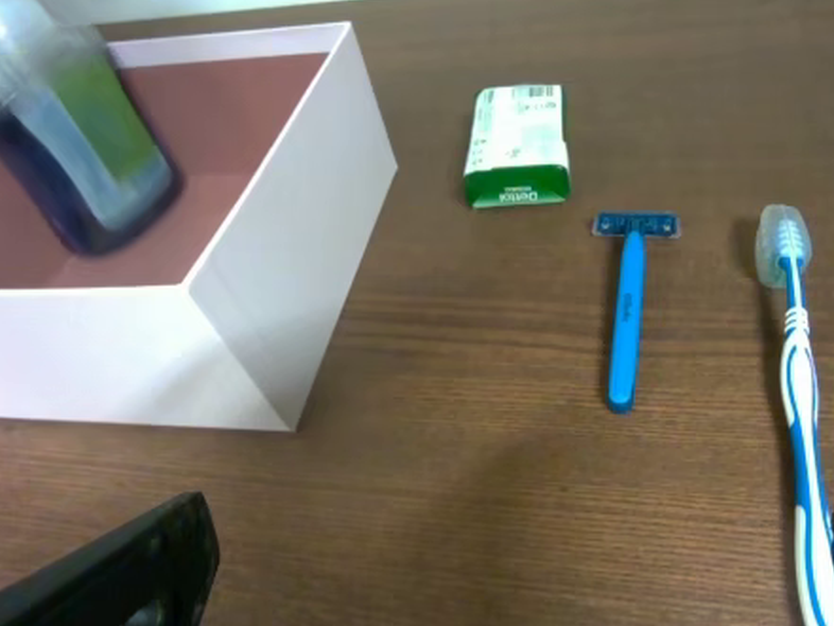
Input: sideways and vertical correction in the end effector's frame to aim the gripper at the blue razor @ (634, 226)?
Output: right: 6.2 centimeters; down: 2.3 centimeters
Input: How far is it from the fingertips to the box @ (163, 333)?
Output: around 17.1 centimeters
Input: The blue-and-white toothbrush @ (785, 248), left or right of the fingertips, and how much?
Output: right: 12.0 centimeters
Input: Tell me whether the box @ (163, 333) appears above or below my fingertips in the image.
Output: above
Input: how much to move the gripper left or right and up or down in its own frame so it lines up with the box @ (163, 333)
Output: left: 12.2 centimeters; down: 2.8 centimeters
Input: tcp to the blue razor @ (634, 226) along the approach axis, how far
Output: around 22.7 centimeters
